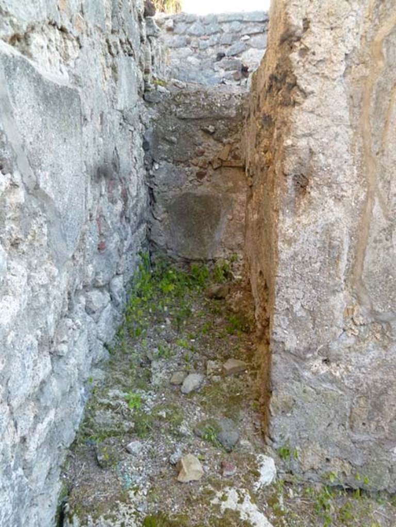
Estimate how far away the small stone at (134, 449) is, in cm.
144.5
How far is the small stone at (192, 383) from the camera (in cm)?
177.1
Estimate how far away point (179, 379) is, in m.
1.81
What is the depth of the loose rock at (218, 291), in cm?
259.4
